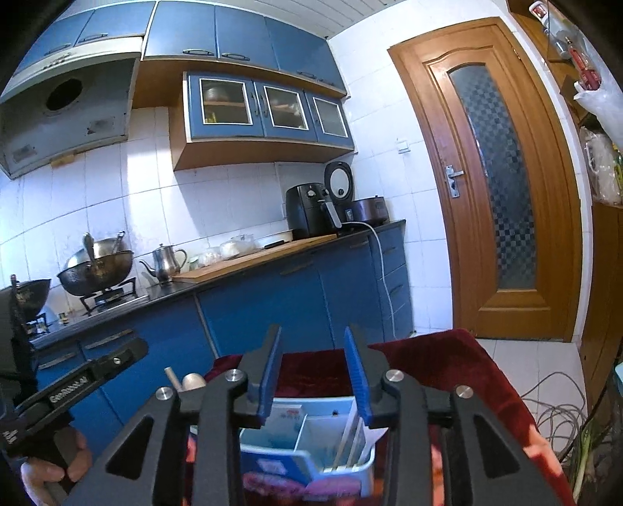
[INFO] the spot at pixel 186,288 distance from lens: 56.2cm
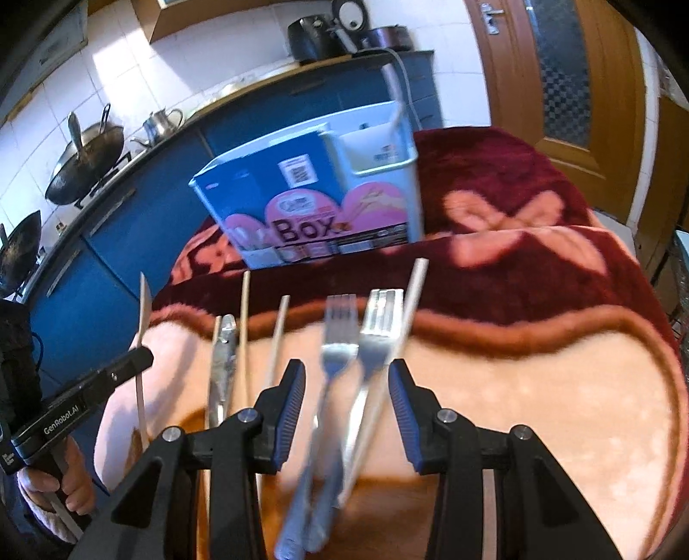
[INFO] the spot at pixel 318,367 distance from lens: 16.7cm
